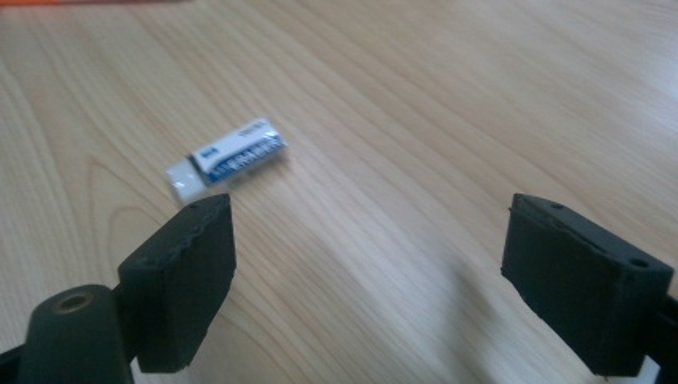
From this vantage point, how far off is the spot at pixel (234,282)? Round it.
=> 5 inches.
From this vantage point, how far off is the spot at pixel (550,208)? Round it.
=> 3 inches.
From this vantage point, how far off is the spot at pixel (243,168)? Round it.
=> 5 inches.
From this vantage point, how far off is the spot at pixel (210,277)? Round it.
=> 3 inches.
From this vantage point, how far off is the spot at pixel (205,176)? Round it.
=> 5 inches.
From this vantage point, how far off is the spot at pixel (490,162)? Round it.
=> 6 inches.
